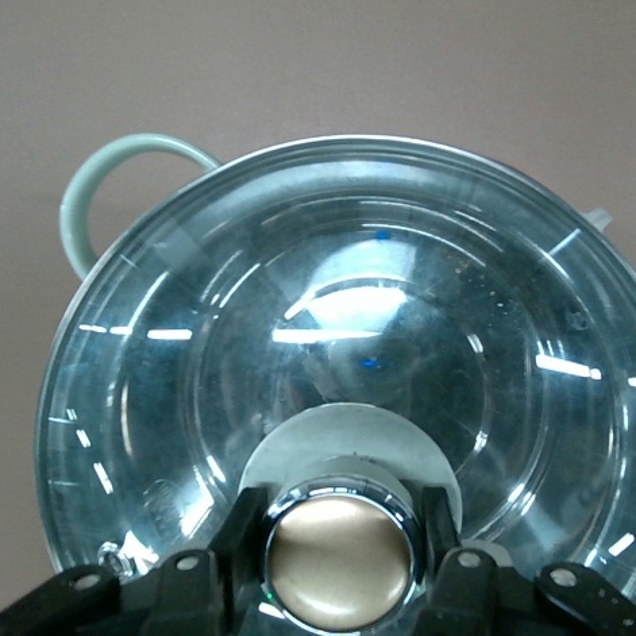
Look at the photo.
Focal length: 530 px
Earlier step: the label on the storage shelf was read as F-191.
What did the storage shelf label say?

F-191

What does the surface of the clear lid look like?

It is see-through and shiny, with circular rings and bright white reflections.

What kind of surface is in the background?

A plain brownish surface

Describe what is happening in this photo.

A black gripper is positioned around the round knob of a clear lid, which sits on a pot with a pale green loop handle. The lid is covered in bright reflections, and the background is plain brown.

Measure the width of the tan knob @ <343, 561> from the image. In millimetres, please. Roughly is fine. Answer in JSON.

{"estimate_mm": 37}

